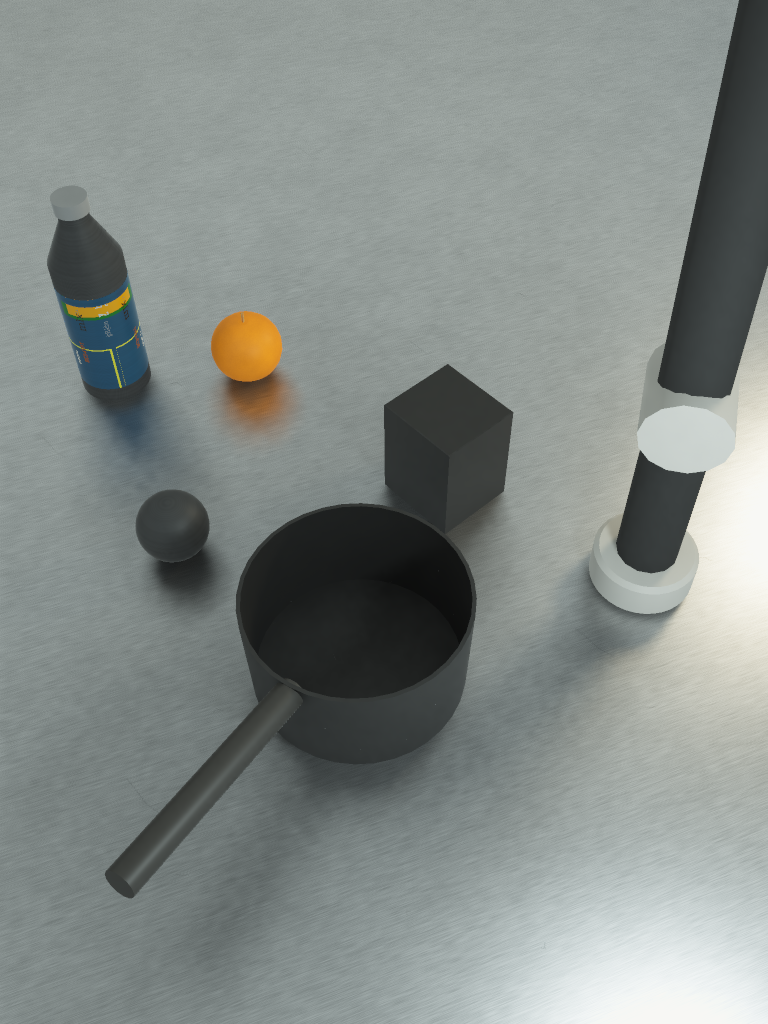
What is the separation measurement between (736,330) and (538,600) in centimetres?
29.8

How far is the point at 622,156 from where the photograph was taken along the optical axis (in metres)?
1.279

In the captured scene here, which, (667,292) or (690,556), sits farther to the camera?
(667,292)

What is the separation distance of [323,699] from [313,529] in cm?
15.8

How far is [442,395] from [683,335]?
0.253 m

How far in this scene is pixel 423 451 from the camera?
881 millimetres

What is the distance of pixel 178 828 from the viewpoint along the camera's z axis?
2.131 ft

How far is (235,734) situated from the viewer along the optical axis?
0.701 metres

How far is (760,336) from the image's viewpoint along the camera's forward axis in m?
1.083

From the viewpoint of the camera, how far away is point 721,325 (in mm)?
665

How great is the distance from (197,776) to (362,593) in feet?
0.832

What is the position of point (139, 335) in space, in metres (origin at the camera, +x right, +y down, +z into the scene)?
(-0.224, -0.162, 1.009)

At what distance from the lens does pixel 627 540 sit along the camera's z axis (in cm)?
85.0

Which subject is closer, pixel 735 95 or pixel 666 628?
pixel 735 95

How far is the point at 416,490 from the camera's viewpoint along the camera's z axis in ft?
3.039

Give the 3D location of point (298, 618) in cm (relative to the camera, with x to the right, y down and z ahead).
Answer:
(-6.8, 8.5, 87.4)

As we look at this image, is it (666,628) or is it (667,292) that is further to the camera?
(667,292)
